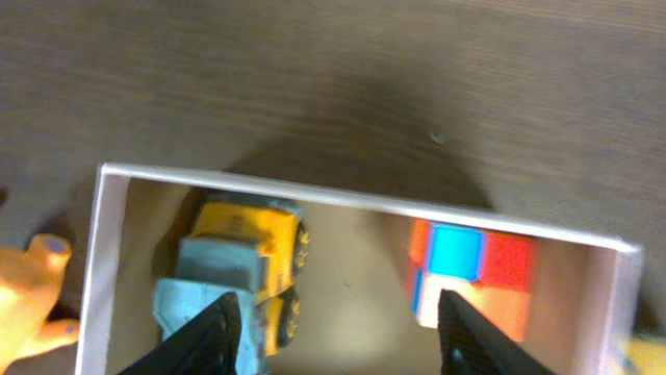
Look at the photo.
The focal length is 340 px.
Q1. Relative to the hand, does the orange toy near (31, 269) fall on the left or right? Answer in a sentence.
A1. To reach the orange toy near (31, 269), the hand has to go left.

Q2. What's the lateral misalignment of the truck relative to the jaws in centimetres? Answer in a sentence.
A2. Measured left/right from the fingertips, the truck sits 3.9 centimeters to the left.

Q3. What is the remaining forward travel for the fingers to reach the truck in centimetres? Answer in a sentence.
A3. Only counting the approach direction, the truck is forward of the fingertip plane by 5.7 centimeters.

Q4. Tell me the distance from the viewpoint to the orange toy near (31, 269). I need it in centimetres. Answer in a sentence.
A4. The camera is separated from the orange toy near (31, 269) by 19.9 centimeters.

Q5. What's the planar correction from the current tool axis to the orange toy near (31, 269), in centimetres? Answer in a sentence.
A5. The sideways and vertical offset from the gripper's axis to the orange toy near (31, 269) is 17.8 centimeters to the left and 5.7 centimeters down.

